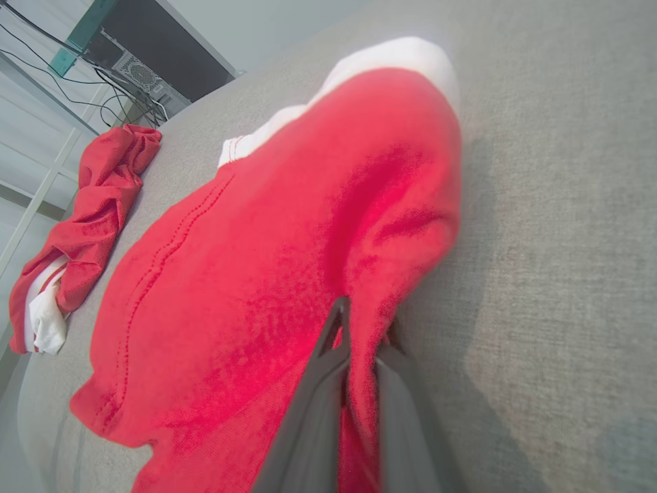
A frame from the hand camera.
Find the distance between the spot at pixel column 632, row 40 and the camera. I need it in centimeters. 11.4
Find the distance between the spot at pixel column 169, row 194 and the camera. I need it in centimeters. 32.5
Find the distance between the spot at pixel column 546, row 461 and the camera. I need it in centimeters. 7.6
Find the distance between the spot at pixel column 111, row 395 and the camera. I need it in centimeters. 14.5
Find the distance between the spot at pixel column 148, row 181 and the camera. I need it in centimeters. 38.8
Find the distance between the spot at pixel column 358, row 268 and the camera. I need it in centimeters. 9.8
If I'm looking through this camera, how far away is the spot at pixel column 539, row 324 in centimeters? 9.1
